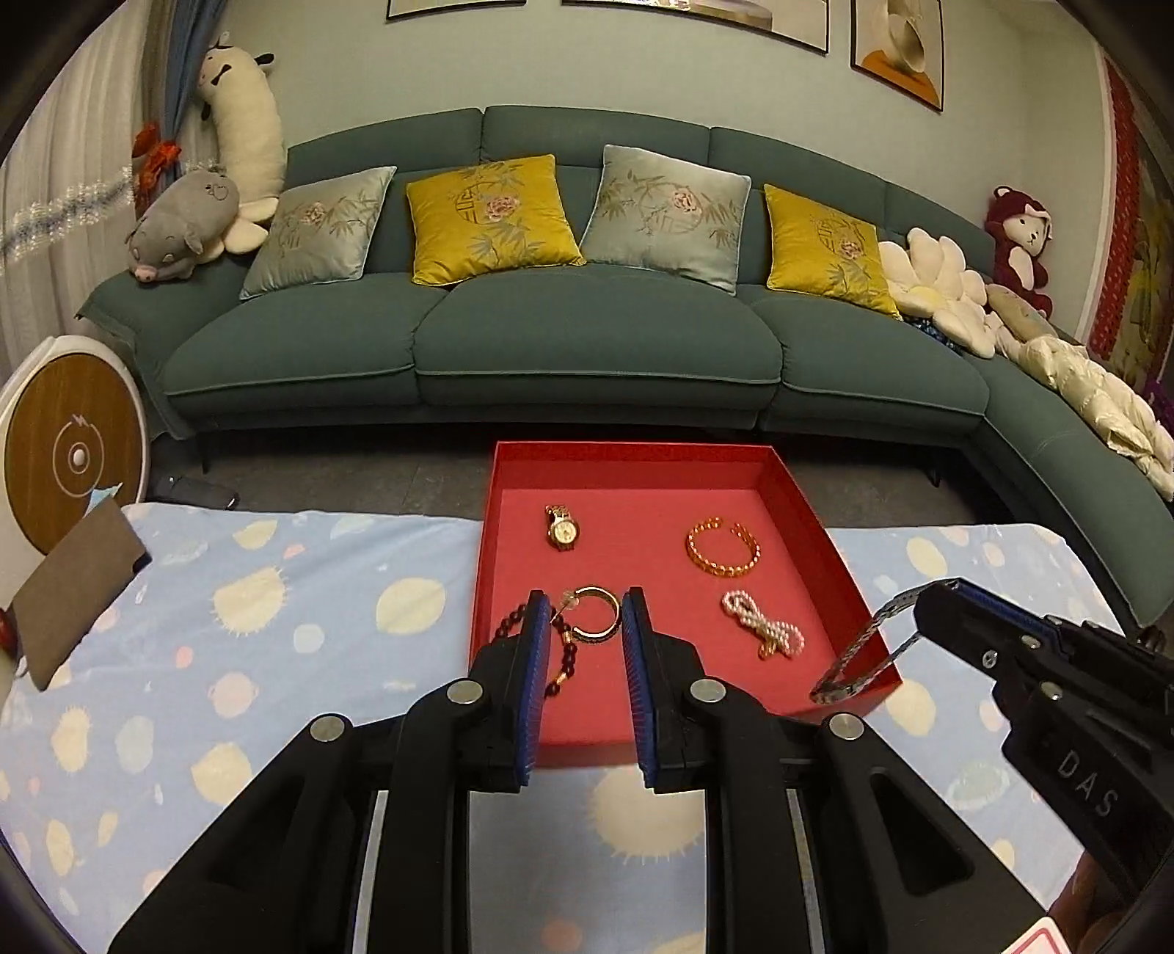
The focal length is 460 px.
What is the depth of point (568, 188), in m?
1.07
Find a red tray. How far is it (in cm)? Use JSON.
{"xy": [633, 498], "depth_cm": 38.8}
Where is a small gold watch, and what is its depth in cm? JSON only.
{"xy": [564, 531], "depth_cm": 33.6}
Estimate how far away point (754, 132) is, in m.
1.10
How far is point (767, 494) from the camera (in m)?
0.39
